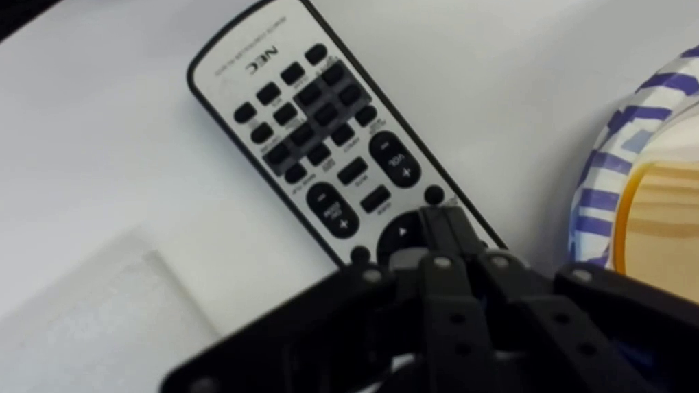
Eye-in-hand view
Camera distance of the remote control at (268,84) in centimeters? Roughly 17.0 centimeters.
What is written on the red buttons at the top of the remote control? The buttons at that end of the remote are black, not red.
Estimate the real-world distance between the remote control at (268,84) and the point at (192,38). (in centimeters) About 4.0 centimeters apart.
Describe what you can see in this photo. A remote control with a pale face and dark buttons lies on a white surface, partly hidden by the black gripper at the bottom. At the right edge is part of a round item with a purple and white patterned rim and something tan inside it. A pale, blurry object sits at the lower left.
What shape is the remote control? It is a long, narrow rectangle with a rounded end.
